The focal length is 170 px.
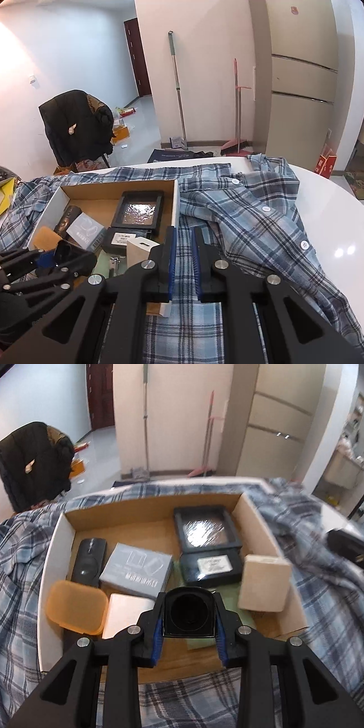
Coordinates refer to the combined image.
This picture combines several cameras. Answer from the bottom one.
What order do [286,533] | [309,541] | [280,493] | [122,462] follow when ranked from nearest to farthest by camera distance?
[309,541] → [286,533] → [280,493] → [122,462]

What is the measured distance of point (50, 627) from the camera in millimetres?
114

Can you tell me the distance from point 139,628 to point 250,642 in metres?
0.054

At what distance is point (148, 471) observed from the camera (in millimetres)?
1520

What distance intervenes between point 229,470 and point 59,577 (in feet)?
4.612

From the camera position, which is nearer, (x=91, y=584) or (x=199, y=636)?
(x=199, y=636)

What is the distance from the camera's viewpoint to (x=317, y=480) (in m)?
1.268

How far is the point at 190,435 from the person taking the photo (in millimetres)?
1292

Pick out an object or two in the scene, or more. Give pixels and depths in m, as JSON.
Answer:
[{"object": "box", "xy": [51, 560], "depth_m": 0.146}]

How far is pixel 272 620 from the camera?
0.507 ft

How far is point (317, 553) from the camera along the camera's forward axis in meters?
0.179

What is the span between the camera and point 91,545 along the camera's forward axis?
183mm

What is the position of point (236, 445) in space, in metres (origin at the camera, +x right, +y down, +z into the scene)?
(0.401, -0.755, 1.082)

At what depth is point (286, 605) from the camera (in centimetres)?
14.3

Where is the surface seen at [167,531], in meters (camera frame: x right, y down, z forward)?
(-0.018, -0.018, 0.215)

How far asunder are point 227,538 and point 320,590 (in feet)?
0.520

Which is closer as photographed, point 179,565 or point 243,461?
point 179,565
